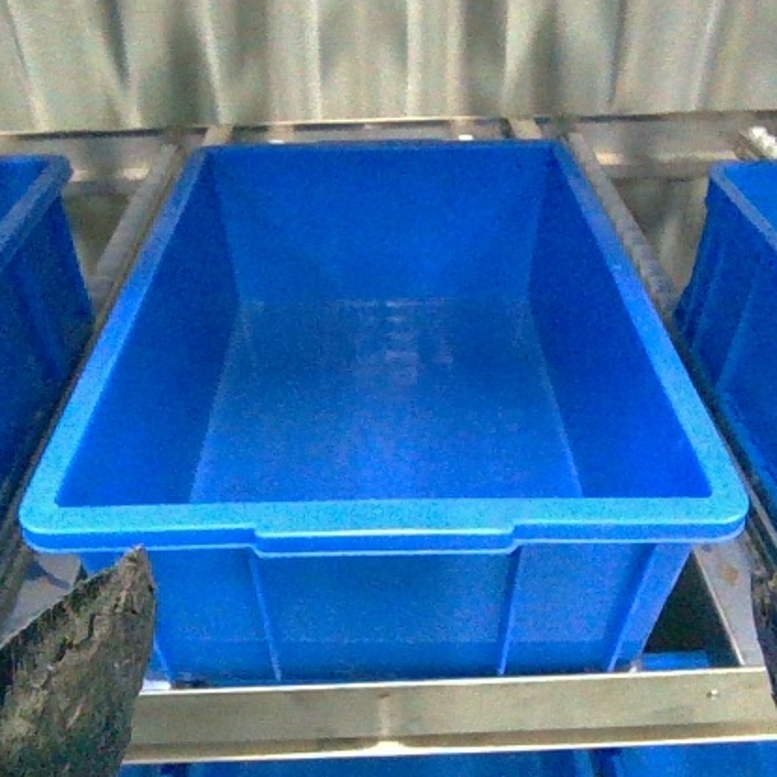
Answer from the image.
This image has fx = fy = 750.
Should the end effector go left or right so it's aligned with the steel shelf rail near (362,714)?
left
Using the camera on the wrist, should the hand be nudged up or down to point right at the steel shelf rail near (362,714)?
down
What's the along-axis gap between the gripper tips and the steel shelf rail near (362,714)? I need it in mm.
207
